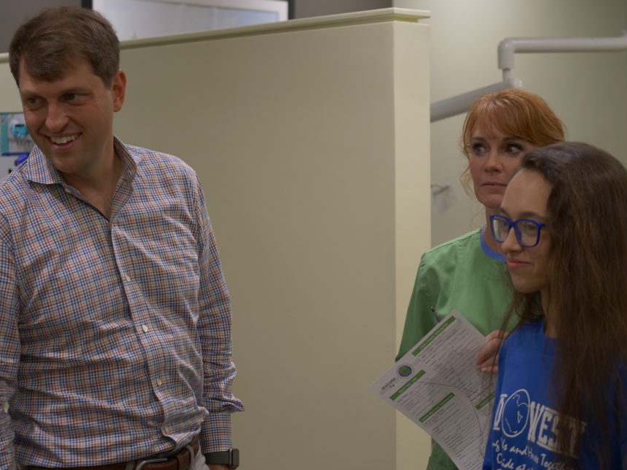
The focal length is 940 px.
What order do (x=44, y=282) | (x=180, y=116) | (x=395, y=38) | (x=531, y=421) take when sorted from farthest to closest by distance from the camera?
1. (x=180, y=116)
2. (x=395, y=38)
3. (x=44, y=282)
4. (x=531, y=421)

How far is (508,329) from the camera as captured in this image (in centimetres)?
170

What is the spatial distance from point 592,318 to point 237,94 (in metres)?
1.96

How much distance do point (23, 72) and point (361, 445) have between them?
164 centimetres

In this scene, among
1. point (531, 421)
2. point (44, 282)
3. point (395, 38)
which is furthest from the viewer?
point (395, 38)

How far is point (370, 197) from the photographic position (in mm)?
2741

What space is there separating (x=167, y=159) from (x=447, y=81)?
10.8 ft

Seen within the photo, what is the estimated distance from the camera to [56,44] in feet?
5.15

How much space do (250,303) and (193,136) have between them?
23.4 inches

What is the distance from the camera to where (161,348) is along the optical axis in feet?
5.41

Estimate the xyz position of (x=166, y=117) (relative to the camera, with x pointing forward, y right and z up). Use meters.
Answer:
(3.20, -0.50, 0.40)

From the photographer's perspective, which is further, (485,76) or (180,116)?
(485,76)

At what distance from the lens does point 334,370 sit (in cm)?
285

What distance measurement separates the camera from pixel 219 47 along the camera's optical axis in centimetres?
304

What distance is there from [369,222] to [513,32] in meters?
2.31

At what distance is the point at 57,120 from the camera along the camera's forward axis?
158 centimetres

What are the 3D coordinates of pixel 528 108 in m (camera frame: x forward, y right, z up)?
(1.79, 0.41, 0.24)

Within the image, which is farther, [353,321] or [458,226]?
[458,226]

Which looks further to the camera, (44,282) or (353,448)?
(353,448)

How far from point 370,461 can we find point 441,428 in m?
1.02

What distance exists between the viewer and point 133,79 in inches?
128

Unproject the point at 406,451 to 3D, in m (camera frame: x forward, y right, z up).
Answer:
(2.74, 0.27, -0.64)

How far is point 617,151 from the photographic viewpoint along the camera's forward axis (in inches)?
164
